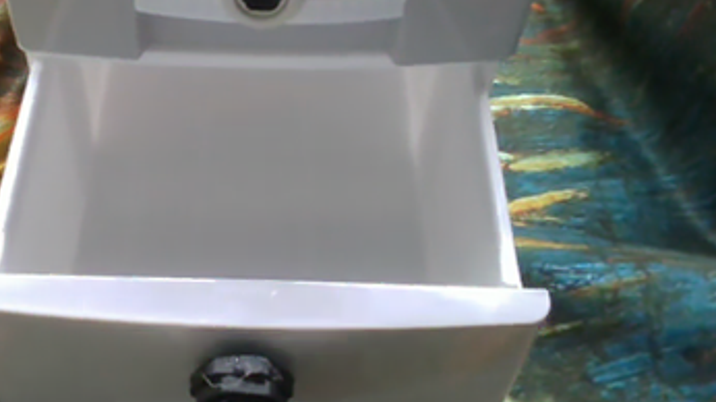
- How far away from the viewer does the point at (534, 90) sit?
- ~45.0 cm
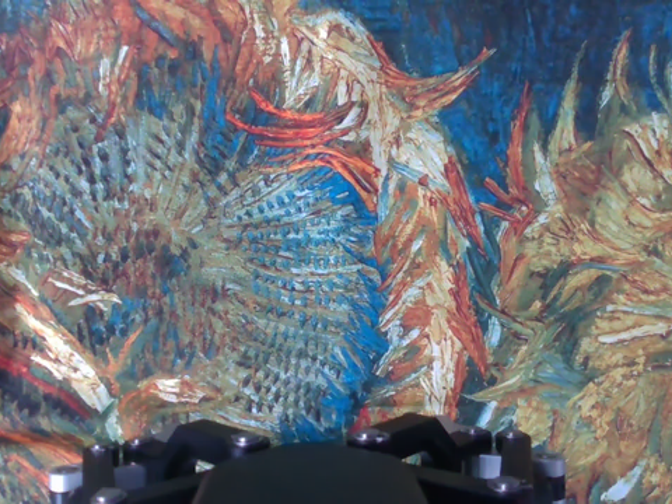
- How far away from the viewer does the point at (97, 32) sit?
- ~40.9 cm
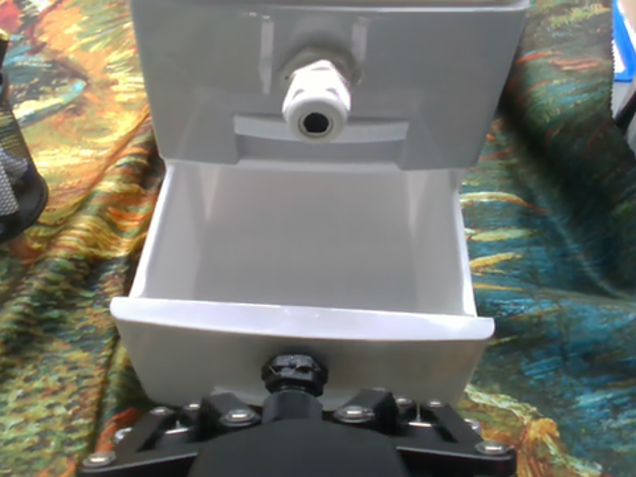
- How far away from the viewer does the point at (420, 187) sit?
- ~38.7 cm
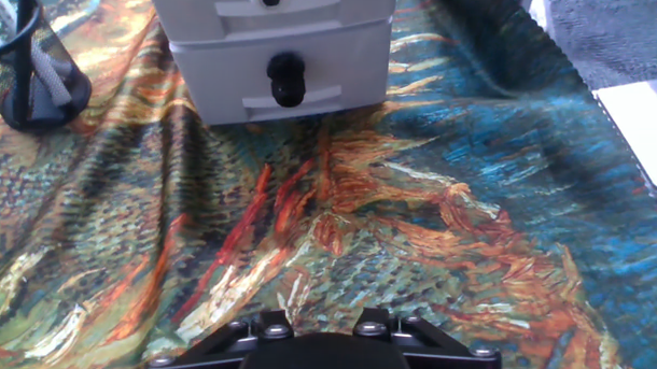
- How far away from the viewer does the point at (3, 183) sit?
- ~41.2 cm
